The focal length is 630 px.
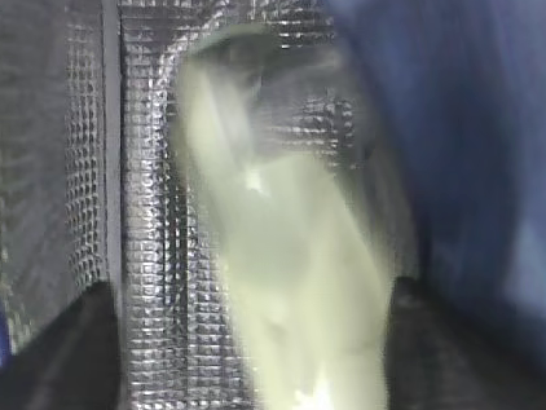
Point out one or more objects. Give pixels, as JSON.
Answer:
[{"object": "pale green lunch box", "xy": [291, 326]}]

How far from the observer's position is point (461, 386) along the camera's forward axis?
0.08 meters

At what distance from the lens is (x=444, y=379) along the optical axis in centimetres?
8.6

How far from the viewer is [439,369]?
3.47 inches

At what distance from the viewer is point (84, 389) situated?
8.2cm
